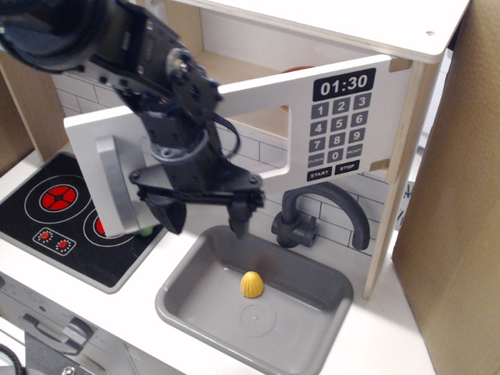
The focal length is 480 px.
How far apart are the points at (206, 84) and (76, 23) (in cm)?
11.7
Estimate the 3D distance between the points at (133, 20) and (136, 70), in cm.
2.4
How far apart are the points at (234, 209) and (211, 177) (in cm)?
2.9
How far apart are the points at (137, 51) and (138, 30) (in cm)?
1.0
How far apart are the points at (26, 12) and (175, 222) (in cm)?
24.4
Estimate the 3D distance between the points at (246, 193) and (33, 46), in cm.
19.5
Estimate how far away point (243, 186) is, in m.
0.341
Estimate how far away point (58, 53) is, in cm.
18.8
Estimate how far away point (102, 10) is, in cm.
18.6
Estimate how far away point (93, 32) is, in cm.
18.5
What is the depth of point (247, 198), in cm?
35.3
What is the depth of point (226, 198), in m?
0.359
